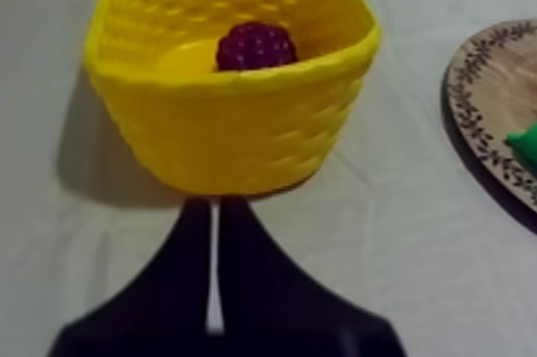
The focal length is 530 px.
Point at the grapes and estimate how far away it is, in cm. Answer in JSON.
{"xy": [257, 44], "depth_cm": 42.8}
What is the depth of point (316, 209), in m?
0.358
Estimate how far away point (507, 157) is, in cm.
36.1
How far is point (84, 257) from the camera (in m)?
0.341
